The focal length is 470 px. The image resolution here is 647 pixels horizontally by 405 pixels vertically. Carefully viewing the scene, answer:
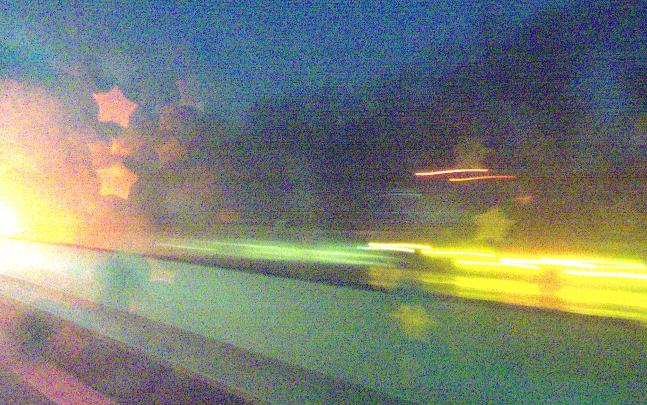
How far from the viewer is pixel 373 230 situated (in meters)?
39.7

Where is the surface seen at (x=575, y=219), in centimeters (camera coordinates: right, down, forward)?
(719, 46, 1332)

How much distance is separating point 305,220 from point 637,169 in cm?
3587

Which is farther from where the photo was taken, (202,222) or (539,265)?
(202,222)

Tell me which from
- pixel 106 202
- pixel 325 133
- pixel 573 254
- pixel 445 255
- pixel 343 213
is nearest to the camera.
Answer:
pixel 573 254

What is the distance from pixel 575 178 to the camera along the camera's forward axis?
1337 cm

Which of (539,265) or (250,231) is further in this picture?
(250,231)

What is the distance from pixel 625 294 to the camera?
12.1 m

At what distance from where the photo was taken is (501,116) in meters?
14.7

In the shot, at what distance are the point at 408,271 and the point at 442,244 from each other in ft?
5.00

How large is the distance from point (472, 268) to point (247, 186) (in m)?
47.9

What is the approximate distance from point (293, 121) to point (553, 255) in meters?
46.1

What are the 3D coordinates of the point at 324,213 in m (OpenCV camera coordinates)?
(0.13, 1.04, 45.67)

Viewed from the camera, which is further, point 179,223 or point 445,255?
point 179,223

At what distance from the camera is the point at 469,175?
1548 centimetres

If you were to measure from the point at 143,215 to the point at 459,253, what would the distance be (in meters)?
60.6

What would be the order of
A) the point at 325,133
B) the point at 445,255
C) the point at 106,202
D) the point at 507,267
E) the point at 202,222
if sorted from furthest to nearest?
the point at 106,202 → the point at 202,222 → the point at 325,133 → the point at 445,255 → the point at 507,267

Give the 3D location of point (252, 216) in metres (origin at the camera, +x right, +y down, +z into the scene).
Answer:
(-7.87, 1.48, 52.85)

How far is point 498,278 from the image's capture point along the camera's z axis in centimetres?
1464

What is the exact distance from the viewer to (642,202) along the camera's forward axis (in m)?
12.3

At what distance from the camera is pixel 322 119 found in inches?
2047

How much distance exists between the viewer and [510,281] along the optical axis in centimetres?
1432

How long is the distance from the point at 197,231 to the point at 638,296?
46.8m
